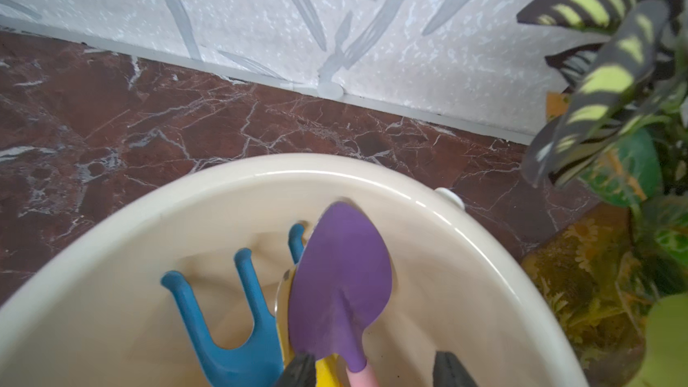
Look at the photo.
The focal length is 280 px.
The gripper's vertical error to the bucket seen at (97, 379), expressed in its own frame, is 1.2in down.
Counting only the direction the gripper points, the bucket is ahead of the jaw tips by 0.5in.
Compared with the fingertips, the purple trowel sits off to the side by 0.7in left.
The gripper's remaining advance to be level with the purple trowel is 2.3in.
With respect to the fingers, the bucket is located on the left.
